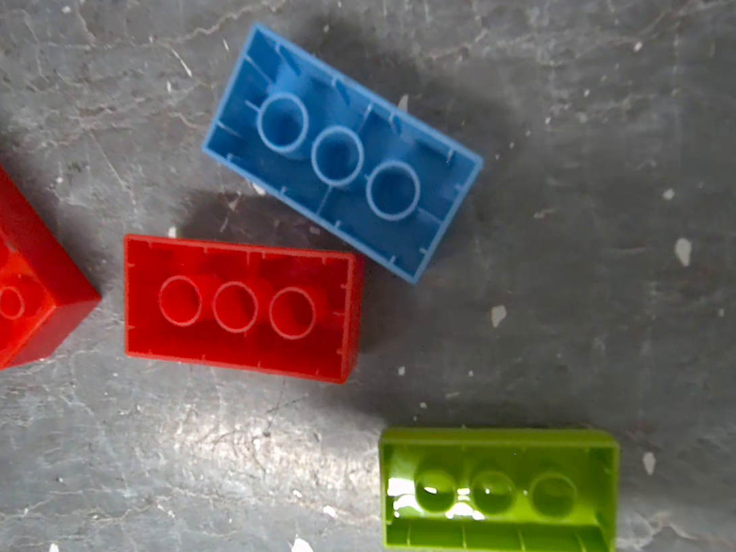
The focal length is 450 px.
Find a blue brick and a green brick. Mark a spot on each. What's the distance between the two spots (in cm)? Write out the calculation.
Blue brick: at (345, 156), depth ≈ 11.7 cm
Green brick: at (480, 490), depth ≈ 13.0 cm
Difference across the image ≈ 9.4 cm
Depth difference = 13.0 - 11.7 = 1.3 cm
Distance = sqrt(difference across the image^2 + depth difference^2) = sqrt(9.4^2 + 1.3^2) = 9.5 cm
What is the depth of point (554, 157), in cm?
12.3
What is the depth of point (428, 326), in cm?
13.6
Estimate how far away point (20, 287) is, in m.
0.13
